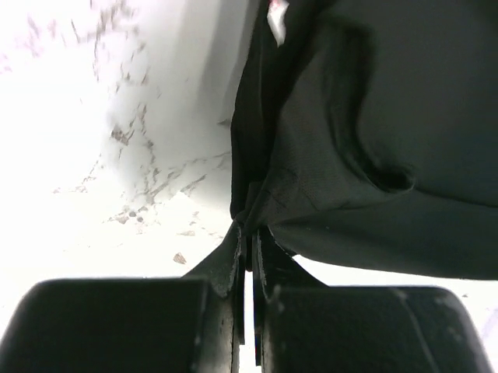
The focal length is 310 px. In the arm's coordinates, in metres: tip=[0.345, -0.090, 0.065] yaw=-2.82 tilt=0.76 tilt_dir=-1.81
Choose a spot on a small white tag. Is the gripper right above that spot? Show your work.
Small white tag: at (277, 19)
Where the gripper would land: (212, 198)
Offset right in the picture ≈ 0.038 m
Offset up in the picture ≈ 0.105 m
Picture right, in the arm's axes = (cos(yaw), sin(yaw)) = (cos(-2.82), sin(-2.82)) = (-0.949, -0.316)
Picture up, in the arm's axes = (-sin(yaw), cos(yaw)) = (0.316, -0.949)
Move = offset right × picture right + offset up × picture up = 0.038 × (-0.949, -0.316) + 0.105 × (0.316, -0.949) = (-0.003, -0.112) m
Target = tip + move = (0.345, -0.090) + (-0.003, -0.112) = (0.342, -0.202) m
Length of the move = √((-0.003)² + (-0.112)²) = 0.112 m
Lined up (within 0.02 m)? 0.112 ≥ 0.02, so no
